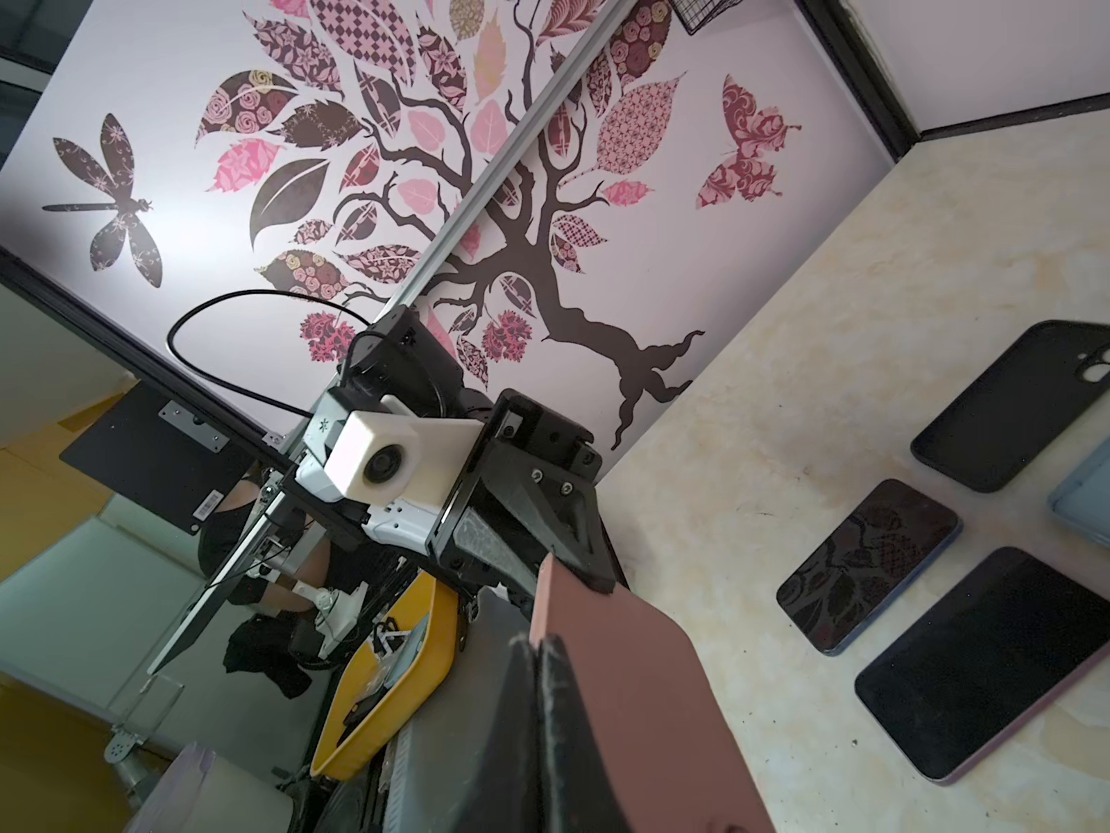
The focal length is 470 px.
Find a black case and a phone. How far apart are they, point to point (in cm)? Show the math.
Black case: at (1030, 394), depth ≈ 37.1 cm
Phone: at (900, 527), depth ≈ 38.2 cm
Gap across the image ≈ 13.9 cm
Depth gap = 38.2 - 37.1 = 1.1 cm
Straight-line distance = √(gap across the image² + depth gap²) = √(13.9² + 1.1²) = 13.9 cm
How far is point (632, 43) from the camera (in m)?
0.673
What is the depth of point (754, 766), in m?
0.368
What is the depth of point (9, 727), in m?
2.215
